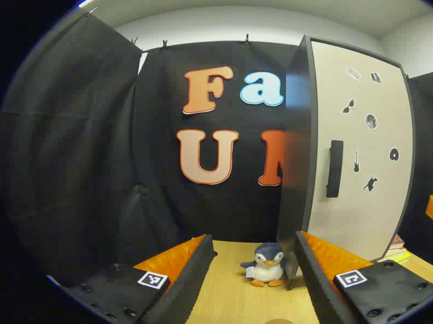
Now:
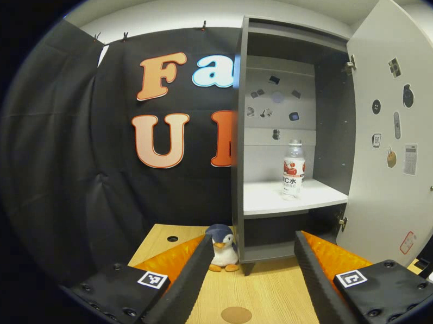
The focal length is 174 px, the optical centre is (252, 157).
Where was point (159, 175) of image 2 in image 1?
[203, 190]
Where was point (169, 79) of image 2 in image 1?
[216, 94]
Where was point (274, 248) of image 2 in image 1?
hidden
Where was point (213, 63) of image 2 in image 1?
[261, 80]
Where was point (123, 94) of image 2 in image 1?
[167, 106]
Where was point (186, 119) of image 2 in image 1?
[235, 137]
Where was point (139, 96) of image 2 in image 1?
[186, 110]
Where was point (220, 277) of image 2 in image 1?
[263, 291]
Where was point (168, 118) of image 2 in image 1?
[216, 134]
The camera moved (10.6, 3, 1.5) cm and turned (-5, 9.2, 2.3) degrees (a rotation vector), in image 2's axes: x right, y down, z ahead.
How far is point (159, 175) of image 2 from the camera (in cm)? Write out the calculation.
Match in image 1: (203, 190)
Lens distortion: too large to triangulate
Estimated depth ≈ 81.7 cm
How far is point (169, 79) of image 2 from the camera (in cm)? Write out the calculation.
Match in image 1: (216, 94)
Lens distortion: too large to triangulate
Estimated depth ≈ 78.5 cm
